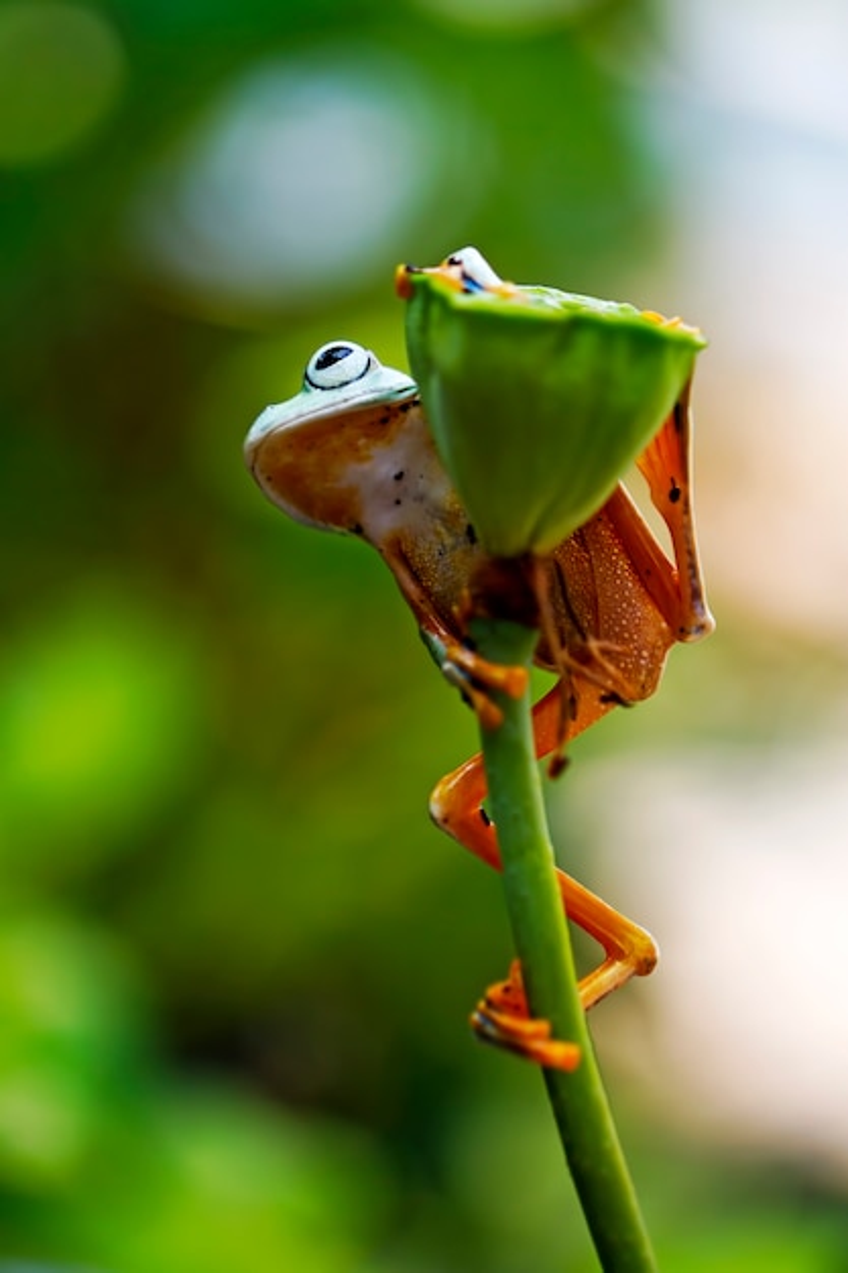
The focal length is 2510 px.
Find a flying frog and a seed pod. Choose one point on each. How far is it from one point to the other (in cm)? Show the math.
Flying frog: at (436, 558), depth: about 57.1 cm
Seed pod: at (535, 395), depth: about 45.0 cm
Difference in the image plane: about 3.1 cm
Depth difference = 57.1 - 45.0 = 12.1 cm
Distance = sqrt(difference in the image plane^2 + depth difference^2) = sqrt(3.1^2 + 12.1^2) = 12.5 cm
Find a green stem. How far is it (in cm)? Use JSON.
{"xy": [558, 966], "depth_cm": 44.6}
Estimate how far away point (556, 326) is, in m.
0.444
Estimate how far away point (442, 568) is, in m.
0.570
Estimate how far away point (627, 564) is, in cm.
56.2
